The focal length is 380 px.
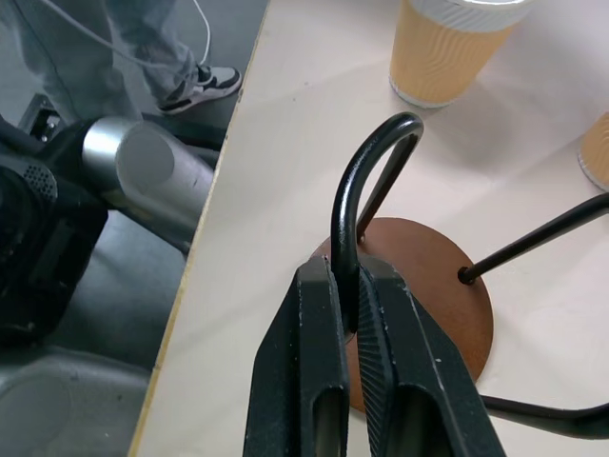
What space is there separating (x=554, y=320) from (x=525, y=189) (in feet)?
0.26

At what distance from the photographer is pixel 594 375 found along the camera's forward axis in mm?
201

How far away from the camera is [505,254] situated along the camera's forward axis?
17.3 centimetres

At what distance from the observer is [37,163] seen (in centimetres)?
29.9

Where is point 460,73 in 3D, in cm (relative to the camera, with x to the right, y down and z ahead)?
(9.5, -9.3, 22.6)

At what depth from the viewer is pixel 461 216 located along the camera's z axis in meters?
0.23

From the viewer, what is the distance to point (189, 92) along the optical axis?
43.93 inches

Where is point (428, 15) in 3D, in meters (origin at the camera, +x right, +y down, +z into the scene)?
(0.066, -0.111, 0.196)

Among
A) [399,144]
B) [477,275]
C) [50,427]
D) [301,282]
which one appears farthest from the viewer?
[50,427]

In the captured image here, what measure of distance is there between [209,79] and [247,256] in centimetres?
107.0

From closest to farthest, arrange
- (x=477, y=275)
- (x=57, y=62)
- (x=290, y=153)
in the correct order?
(x=477, y=275), (x=290, y=153), (x=57, y=62)

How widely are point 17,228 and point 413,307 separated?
0.982ft

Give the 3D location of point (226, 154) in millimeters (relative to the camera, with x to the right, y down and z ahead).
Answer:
(-47, -47, 240)

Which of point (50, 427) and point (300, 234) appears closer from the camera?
point (300, 234)

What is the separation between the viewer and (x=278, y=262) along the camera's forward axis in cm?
21.6

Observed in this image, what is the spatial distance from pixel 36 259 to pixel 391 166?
0.28 meters

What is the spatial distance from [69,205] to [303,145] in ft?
0.66

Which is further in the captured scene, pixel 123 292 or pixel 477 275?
pixel 123 292

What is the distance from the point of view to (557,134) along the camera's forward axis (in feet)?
0.83

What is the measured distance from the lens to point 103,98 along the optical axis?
0.81 metres

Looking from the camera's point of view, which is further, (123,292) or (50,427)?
(123,292)

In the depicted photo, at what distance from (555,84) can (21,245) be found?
399 millimetres

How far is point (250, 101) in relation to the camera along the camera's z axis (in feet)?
0.83
